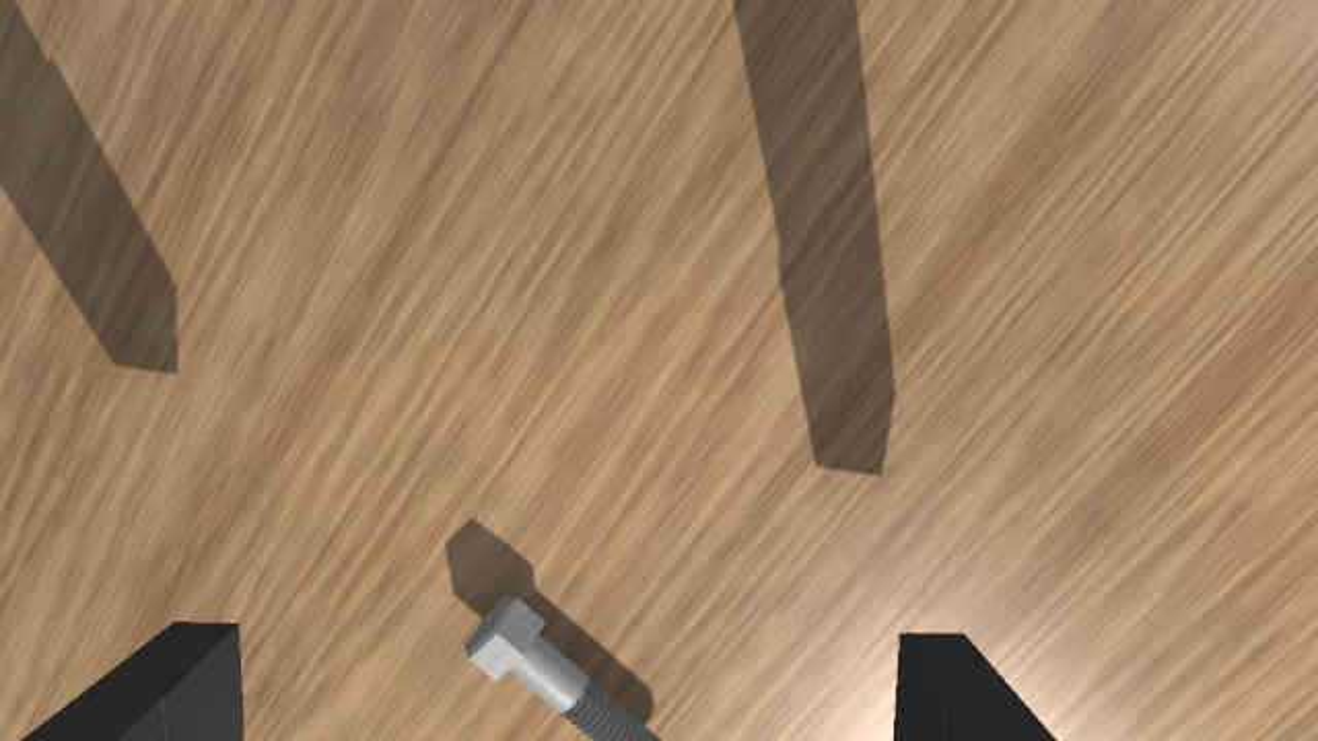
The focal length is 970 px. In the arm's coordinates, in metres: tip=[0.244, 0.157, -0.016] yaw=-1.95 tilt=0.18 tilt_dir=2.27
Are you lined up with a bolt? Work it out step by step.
Bolt: pixel (548, 672)
Going straight down, the gripper lands at: (599, 579)
Gap right in the image ≈ -0.007 m
Gap up in the image ≈ -0.012 m
Image right, in the arm's axes = (cos(yaw), sin(yaw)) = (cos(-1.95), sin(-1.95)) = (-0.370, -0.929)
Image up, in the arm's axes = (-sin(yaw), cos(yaw)) = (0.929, -0.370)
Move = gap right × image right + gap up × image up = -0.007 × (-0.370, -0.929) + (-0.012) × (0.929, -0.370) = (-0.009, 0.011) m
Target = tip + move = (0.244, 0.157) + (-0.009, 0.011) = (0.235, 0.168) m
Length of the move = √((-0.009)² + 0.011²) = 0.014 m
Lined up (within 0.02 m)? 0.014 < 0.02, so yes
